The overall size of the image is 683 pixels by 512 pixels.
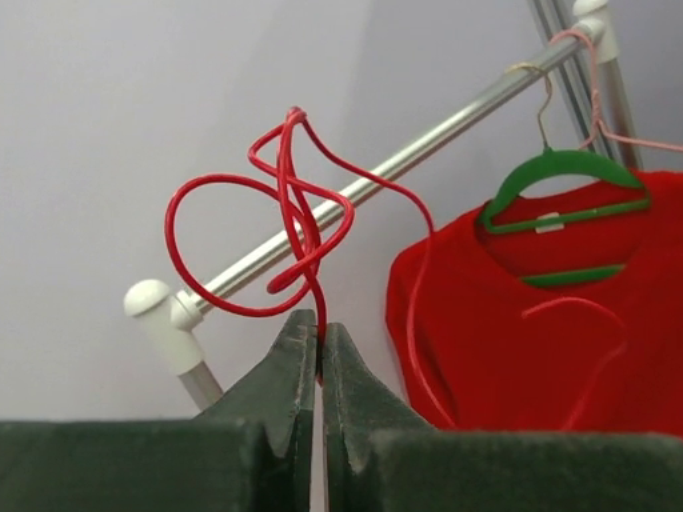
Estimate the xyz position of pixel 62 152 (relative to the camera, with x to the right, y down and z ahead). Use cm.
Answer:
(-25.5, -9.4, 51.6)

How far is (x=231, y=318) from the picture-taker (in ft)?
1.976

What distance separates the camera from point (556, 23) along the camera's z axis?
0.770 metres

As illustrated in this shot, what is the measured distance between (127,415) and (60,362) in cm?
8.3

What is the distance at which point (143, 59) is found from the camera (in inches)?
21.52

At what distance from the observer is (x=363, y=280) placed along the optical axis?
0.676 metres

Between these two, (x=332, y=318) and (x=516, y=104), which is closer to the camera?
(x=332, y=318)

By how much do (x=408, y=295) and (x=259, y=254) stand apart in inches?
11.64

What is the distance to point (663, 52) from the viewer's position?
710 millimetres

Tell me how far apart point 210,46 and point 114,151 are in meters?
0.146

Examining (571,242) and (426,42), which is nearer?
(571,242)

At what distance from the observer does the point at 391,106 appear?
681 millimetres

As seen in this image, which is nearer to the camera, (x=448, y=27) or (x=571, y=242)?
(x=571, y=242)

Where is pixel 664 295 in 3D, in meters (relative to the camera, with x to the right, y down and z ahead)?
(0.300, 0.037, 0.541)

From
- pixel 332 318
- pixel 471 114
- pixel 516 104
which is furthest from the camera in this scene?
pixel 516 104

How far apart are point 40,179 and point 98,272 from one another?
0.098 m

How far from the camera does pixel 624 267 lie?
1.781ft

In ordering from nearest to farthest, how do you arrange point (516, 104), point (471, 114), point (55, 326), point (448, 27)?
1. point (471, 114)
2. point (55, 326)
3. point (448, 27)
4. point (516, 104)

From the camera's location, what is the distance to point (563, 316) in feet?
1.935

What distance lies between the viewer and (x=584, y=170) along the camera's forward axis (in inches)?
20.24

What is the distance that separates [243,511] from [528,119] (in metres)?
0.824

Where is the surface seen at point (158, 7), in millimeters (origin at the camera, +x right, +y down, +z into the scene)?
(-178, -241, 551)

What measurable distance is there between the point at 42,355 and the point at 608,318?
1.775 ft
